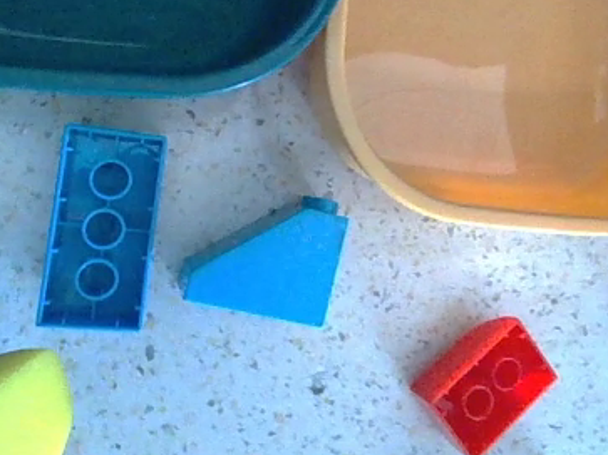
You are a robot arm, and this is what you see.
Prompt: In the camera image, which way does the gripper travel when it goes straight from the blue bricks over to the red brick seen at 484,385: left or right?
Response: right

Prompt: In the camera image, which one lacks the other on its left side: the red brick seen at 484,385 or the blue bricks?
Response: the blue bricks

Prompt: Taking the top-left corner as the origin, which would have the maximum y pixel coordinate, the blue bricks or the red brick seen at 484,385?
Response: the red brick

